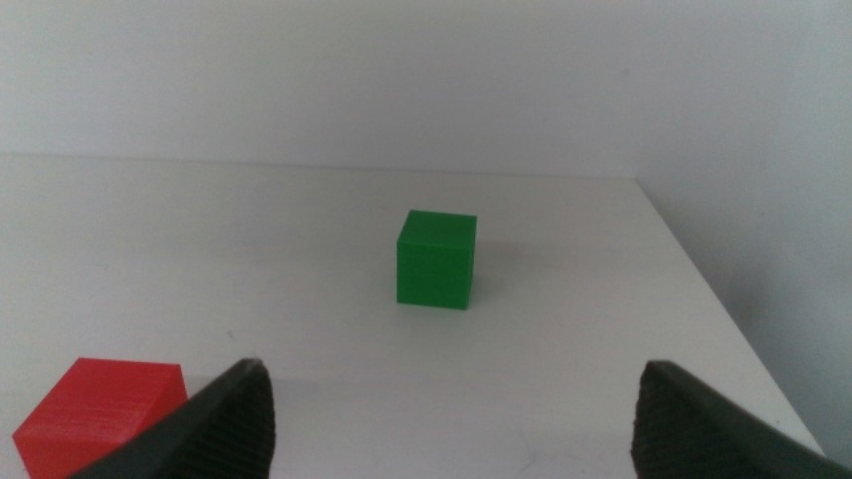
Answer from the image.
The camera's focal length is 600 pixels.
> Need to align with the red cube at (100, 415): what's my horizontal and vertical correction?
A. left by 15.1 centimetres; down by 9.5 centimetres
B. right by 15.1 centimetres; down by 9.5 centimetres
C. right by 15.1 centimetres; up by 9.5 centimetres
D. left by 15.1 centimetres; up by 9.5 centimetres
A
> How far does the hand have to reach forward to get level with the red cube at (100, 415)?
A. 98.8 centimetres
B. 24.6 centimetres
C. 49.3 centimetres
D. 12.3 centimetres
D
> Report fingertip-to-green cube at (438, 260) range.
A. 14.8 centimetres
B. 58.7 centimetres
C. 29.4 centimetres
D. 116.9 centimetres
C
